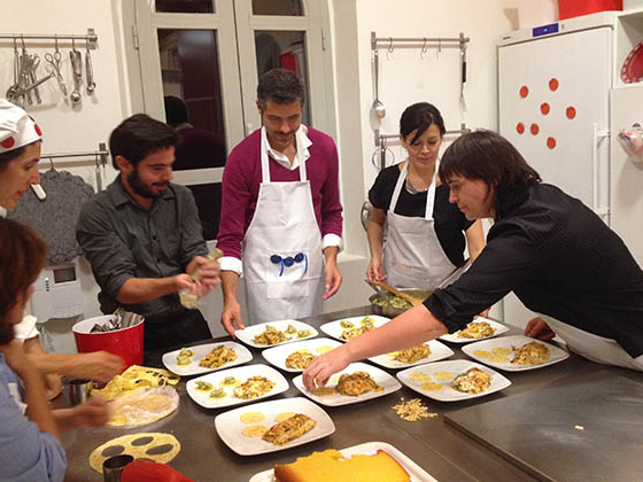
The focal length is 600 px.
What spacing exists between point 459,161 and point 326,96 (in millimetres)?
2445

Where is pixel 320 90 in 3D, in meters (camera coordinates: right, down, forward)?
(0.00, -0.99, 3.97)

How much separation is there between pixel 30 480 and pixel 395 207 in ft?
6.41

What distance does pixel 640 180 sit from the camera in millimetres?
3276

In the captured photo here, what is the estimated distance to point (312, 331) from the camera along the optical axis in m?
2.25

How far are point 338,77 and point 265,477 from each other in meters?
3.15

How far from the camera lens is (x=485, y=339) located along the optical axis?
2.05 meters

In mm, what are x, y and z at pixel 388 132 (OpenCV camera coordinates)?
(439, -708, 3931)

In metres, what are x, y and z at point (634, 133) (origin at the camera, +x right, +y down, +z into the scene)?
(1.69, -0.58, 3.22)

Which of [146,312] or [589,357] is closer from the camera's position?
[589,357]

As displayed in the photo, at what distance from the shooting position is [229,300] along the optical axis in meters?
2.35

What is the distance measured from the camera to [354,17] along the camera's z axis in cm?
376

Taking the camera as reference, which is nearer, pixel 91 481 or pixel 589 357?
pixel 91 481

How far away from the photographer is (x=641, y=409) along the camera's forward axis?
145cm

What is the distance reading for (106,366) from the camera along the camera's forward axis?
1507 mm

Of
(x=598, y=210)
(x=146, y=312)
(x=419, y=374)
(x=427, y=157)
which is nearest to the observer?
(x=419, y=374)

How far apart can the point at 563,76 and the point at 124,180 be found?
2.72 m

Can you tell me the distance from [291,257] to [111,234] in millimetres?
821

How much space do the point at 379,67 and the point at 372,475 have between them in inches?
121

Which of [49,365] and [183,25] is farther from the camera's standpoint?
[183,25]

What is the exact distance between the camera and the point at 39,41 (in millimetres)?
3064

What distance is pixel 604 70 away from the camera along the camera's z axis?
11.2 feet

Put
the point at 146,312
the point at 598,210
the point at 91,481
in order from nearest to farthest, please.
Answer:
1. the point at 91,481
2. the point at 146,312
3. the point at 598,210
